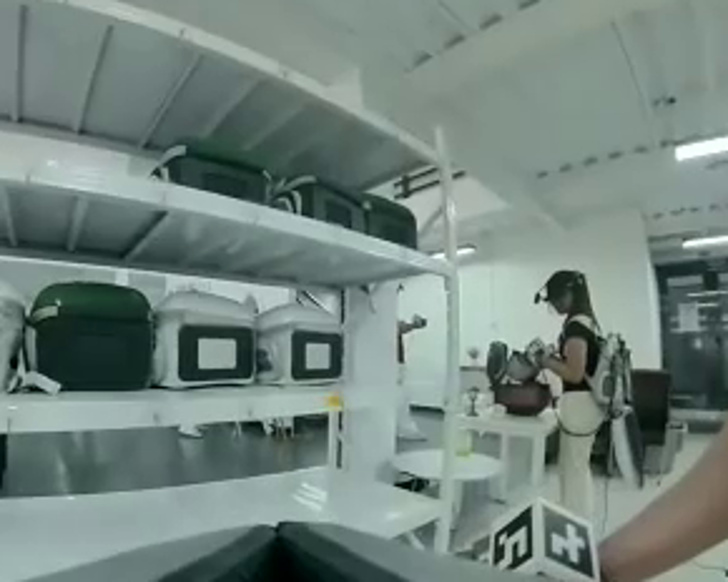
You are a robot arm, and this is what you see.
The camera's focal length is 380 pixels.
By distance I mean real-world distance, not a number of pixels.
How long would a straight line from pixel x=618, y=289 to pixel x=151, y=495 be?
Approximately 507 cm

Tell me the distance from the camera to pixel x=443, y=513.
Approximately 126 cm

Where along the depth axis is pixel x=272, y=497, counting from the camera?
Approximately 115 cm

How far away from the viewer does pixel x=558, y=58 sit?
Approximately 224 cm

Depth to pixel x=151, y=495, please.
Approximately 99 cm

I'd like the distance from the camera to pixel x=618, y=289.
Approximately 436 cm

